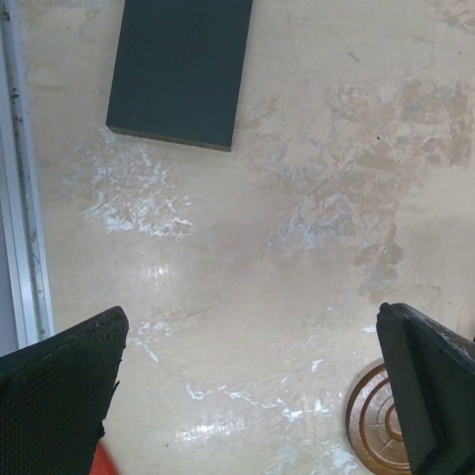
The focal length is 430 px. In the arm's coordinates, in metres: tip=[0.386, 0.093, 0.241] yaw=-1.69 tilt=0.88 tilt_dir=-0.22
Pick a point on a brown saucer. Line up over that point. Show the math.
Brown saucer: at (376, 440)
Going straight down, the gripper lands at: (238, 282)
Gap right in the picture ≈ 0.125 m
Gap up in the picture ≈ -0.141 m
Picture right, in the arm's axes = (cos(yaw), sin(yaw)) = (cos(-1.69), sin(-1.69)) = (-0.119, -0.993)
Picture up, in the arm's axes = (-sin(yaw), cos(yaw)) = (0.993, -0.119)
Move = gap right · picture right + gap up · picture up = 0.125 · (-0.119, -0.993) + (-0.141) · (0.993, -0.119) = (-0.155, -0.107) m
Target = tip + move = (0.386, 0.093) + (-0.155, -0.107) = (0.231, -0.014) m
Distance to move = √((-0.155)² + (-0.107)²) = 0.188 m
Lined up already (within 0.02 m)? 0.188 ≥ 0.02, so no
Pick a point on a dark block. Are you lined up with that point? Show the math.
Dark block: at (183, 35)
Going straight down, the gripper lands at: (238, 282)
Gap right in the picture ≈ -0.048 m
Gap up in the picture ≈ 0.200 m
Picture right, in the arm's axes = (cos(yaw), sin(yaw)) = (cos(-1.69), sin(-1.69)) = (-0.119, -0.993)
Picture up, in the arm's axes = (-sin(yaw), cos(yaw)) = (0.993, -0.119)
Move = gap right · picture right + gap up · picture up = -0.048 · (-0.119, -0.993) + 0.200 · (0.993, -0.119) = (0.204, 0.024) m
Target = tip + move = (0.386, 0.093) + (0.204, 0.024) = (0.590, 0.117) m
Distance to move = √(0.204² + 0.024²) = 0.205 m
Lined up (within 0.02 m)? 0.205 ≥ 0.02, so no
